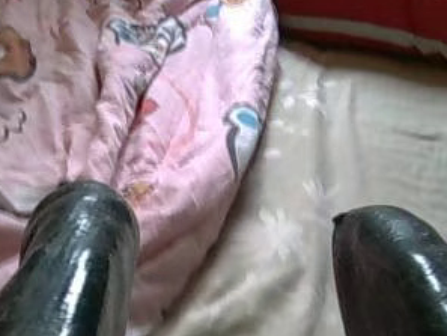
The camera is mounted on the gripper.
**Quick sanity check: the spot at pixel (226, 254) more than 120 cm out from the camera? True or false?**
False

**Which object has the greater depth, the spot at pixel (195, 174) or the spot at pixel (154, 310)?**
Seen from the camera, of the spot at pixel (195, 174) and the spot at pixel (154, 310) the further one is the spot at pixel (195, 174).

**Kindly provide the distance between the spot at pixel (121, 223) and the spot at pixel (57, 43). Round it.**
The actual distance between the spot at pixel (121, 223) and the spot at pixel (57, 43) is close to 89 cm.

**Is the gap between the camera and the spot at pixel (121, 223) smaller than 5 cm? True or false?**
False

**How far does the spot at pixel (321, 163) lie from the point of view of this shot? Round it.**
Seen from the camera, the spot at pixel (321, 163) lies at a depth of 73 cm.

